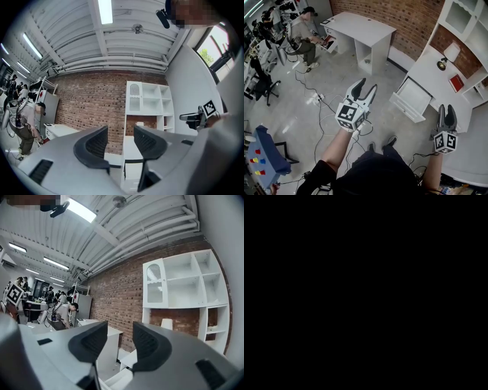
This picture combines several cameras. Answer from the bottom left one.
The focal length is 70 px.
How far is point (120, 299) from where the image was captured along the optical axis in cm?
156.5

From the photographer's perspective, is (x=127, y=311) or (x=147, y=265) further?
(x=127, y=311)

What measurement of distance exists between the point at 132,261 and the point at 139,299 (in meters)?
0.991

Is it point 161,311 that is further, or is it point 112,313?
point 112,313

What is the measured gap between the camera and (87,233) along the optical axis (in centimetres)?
133.3

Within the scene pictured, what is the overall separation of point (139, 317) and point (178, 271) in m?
0.979

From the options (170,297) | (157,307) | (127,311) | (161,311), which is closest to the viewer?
(157,307)

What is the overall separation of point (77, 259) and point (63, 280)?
3367mm

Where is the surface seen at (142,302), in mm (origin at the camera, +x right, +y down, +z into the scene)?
(375, 181, 1181)

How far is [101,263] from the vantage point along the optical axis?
7.097 feet

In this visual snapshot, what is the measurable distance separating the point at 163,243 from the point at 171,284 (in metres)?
1.025

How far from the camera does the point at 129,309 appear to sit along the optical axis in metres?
1.336

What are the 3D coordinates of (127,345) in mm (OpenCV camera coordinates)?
(102, 1065, 1148)

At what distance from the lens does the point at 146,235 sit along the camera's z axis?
1056 mm

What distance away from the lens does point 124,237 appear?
1452 millimetres

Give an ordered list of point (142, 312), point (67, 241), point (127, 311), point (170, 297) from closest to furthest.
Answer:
point (170, 297) < point (142, 312) < point (127, 311) < point (67, 241)

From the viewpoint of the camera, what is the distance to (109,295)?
185.4cm

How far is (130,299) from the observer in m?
1.377

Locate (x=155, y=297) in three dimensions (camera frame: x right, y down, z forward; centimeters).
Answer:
(39.6, 6.2, 74.8)

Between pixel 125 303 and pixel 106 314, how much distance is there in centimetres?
66.3

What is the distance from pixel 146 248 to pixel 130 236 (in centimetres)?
52.0

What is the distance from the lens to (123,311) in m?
1.423

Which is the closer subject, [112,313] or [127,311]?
[127,311]
